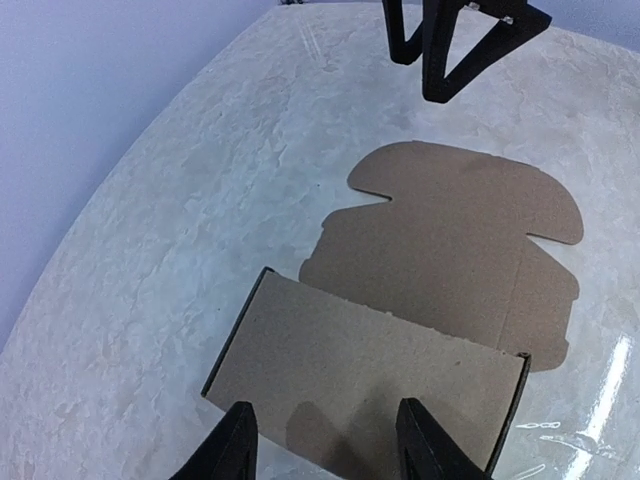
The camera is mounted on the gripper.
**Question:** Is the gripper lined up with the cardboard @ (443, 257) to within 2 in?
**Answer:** No.

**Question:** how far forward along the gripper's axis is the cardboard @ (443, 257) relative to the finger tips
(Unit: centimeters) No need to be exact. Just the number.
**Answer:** 14

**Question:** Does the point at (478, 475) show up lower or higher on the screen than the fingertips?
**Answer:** Lower.

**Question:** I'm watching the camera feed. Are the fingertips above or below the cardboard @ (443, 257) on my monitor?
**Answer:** Below.

